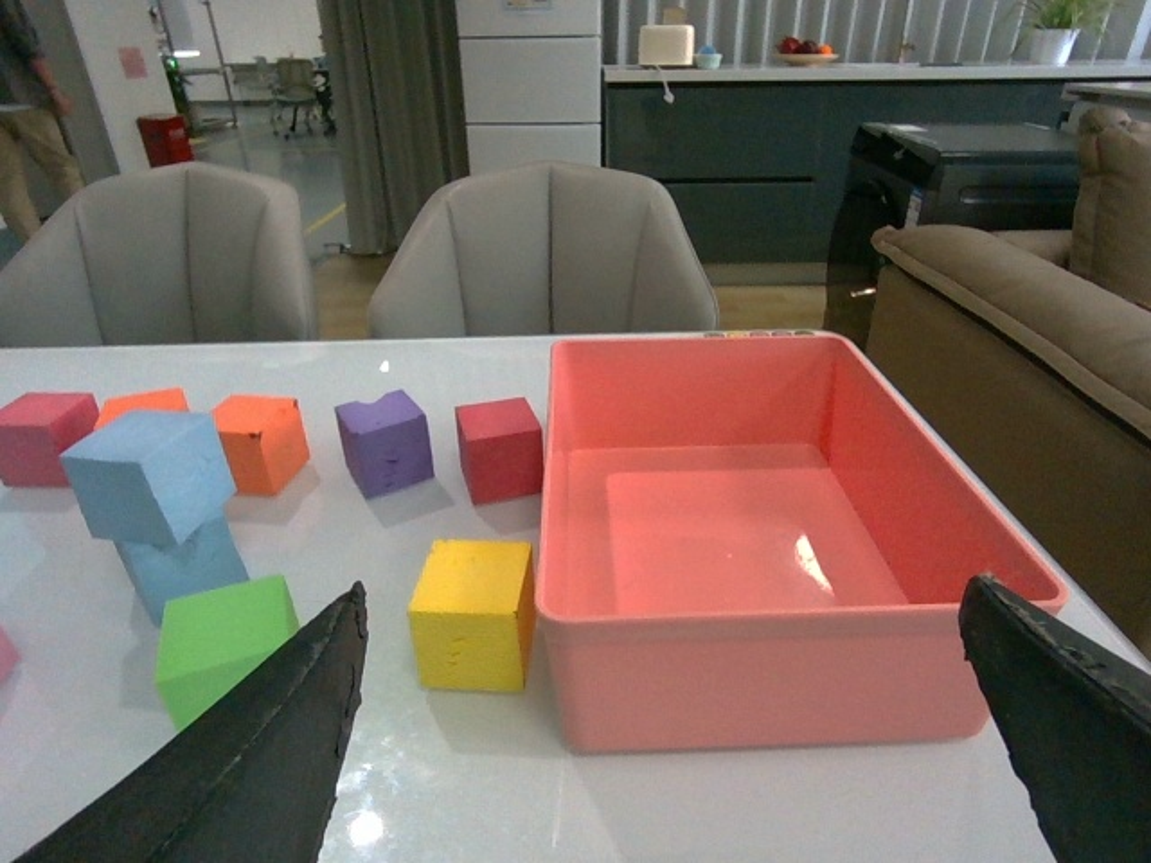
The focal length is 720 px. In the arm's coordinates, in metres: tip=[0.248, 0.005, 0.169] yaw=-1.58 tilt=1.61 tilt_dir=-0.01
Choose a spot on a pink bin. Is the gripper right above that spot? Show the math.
Pink bin: pixel (765, 540)
Spot straight below the gripper: below the picture
Error right in the picture ≈ 0.122 m
Error up in the picture ≈ 0.355 m
Picture right, in the arm's axes = (cos(yaw), sin(yaw)) = (cos(-1.58), sin(-1.58)) = (-0.009, -1.000)
Picture up, in the arm's axes = (-sin(yaw), cos(yaw)) = (1.000, -0.009)
Move = error right · picture right + error up · picture up = 0.122 · (-0.009, -1.000) + 0.355 · (1.000, -0.009) = (0.354, -0.125) m
Goal = tip + move = (0.248, 0.005) + (0.354, -0.125) = (0.602, -0.120) m
Distance to move = √(0.354² + (-0.125)²) = 0.375 m
Lined up (within 0.02 m)? 0.375 ≥ 0.02, so no
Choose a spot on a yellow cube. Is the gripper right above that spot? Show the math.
Yellow cube: pixel (473, 603)
Spot straight below the gripper: below the picture
Error right in the picture ≈ -0.070 m
Error up in the picture ≈ 0.221 m
Picture right, in the arm's axes = (cos(yaw), sin(yaw)) = (cos(-1.58), sin(-1.58)) = (-0.009, -1.000)
Picture up, in the arm's axes = (-sin(yaw), cos(yaw)) = (1.000, -0.009)
Move = error right · picture right + error up · picture up = -0.070 · (-0.009, -1.000) + 0.221 · (1.000, -0.009) = (0.222, 0.068) m
Goal = tip + move = (0.248, 0.005) + (0.222, 0.068) = (0.470, 0.073) m
Distance to move = √(0.222² + 0.068²) = 0.232 m
Lined up (within 0.02 m)? 0.232 ≥ 0.02, so no
